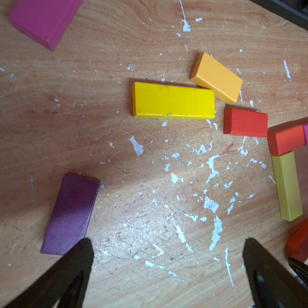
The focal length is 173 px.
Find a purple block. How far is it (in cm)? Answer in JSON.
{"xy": [71, 213], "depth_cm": 13.9}
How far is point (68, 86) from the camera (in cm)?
15.2
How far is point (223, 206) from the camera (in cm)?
21.4
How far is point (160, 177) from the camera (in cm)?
18.4
